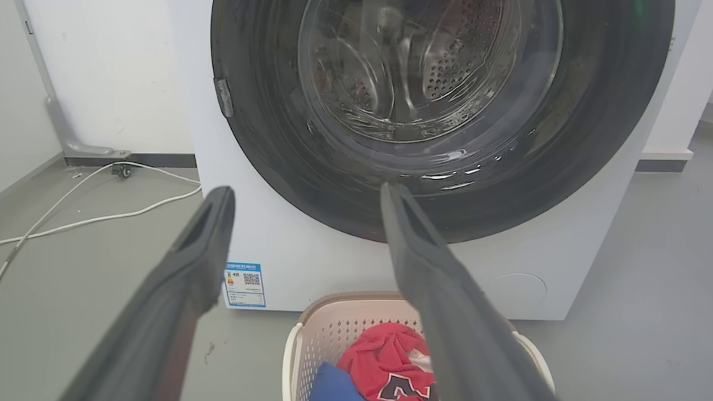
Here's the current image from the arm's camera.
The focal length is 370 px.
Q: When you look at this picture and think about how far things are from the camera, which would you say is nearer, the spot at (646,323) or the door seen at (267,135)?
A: door seen at (267,135)
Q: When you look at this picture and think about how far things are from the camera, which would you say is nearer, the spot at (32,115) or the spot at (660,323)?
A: spot at (660,323)
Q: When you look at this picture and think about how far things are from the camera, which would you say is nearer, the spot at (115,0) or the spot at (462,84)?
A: spot at (462,84)
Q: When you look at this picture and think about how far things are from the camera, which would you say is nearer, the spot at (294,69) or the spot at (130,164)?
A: spot at (294,69)
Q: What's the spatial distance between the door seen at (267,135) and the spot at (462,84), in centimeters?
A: 27.3
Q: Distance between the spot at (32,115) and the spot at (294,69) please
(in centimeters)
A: 101.5
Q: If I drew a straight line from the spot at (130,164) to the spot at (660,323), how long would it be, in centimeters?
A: 143.0
